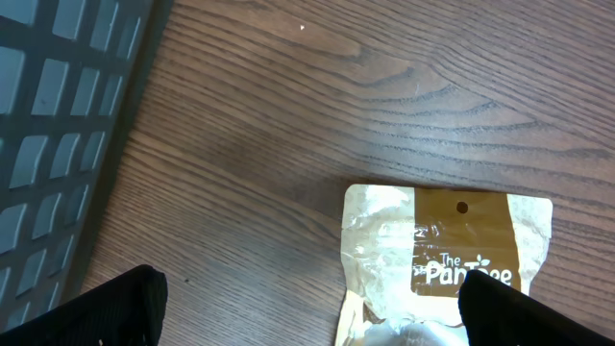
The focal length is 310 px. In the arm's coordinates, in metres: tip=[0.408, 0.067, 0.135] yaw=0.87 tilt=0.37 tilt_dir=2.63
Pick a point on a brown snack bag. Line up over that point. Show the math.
Brown snack bag: at (424, 234)
Spot straight below the gripper: (320, 201)
Error right in the image ≈ 0.064 m
Error up in the image ≈ -0.011 m
Image right, in the arm's axes = (cos(yaw), sin(yaw)) = (cos(0.87), sin(0.87)) = (0.645, 0.764)
Image up, in the arm's axes = (-sin(yaw), cos(yaw)) = (-0.764, 0.645)
Move = error right × image right + error up × image up = 0.064 × (0.645, 0.764) + (-0.011) × (-0.764, 0.645) = (0.050, 0.042) m
Target = tip + move = (0.408, 0.067) + (0.050, 0.042) = (0.458, 0.109) m
Length of the move = √(0.050² + 0.042²) = 0.065 m
Lined up already (within 0.02 m)? 0.065 ≥ 0.02, so no
